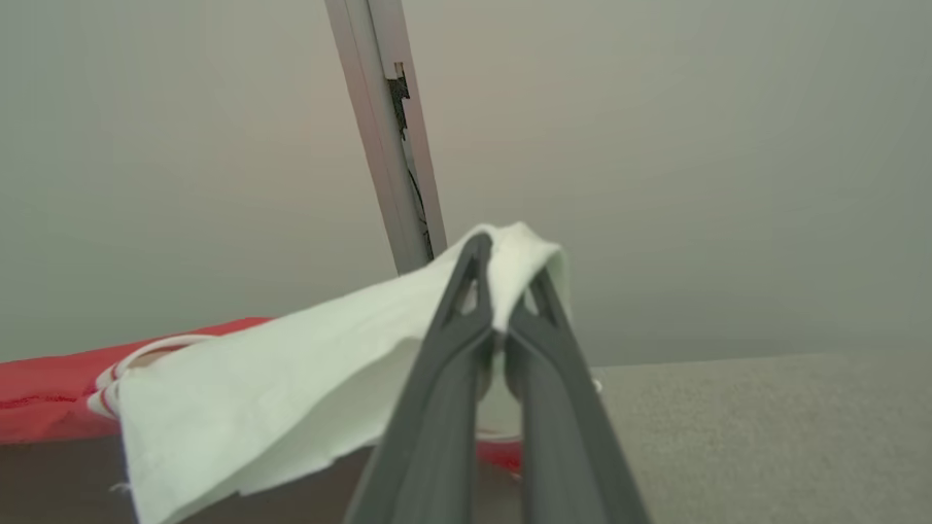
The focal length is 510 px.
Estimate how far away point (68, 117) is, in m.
0.509
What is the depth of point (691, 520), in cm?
23.3
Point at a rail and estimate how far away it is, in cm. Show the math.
Location: (370, 65)
Opposite edges: (343, 66), (411, 52)
Apparent size = √((411 - 343)² + (66 - 52)²) = 69 px
Physical size ≈ 6.7 cm
Distance from the camera = focal length · physical size / apparent size = 510 · 6.7 / 69 = 49.5 cm
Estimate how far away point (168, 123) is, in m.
0.506
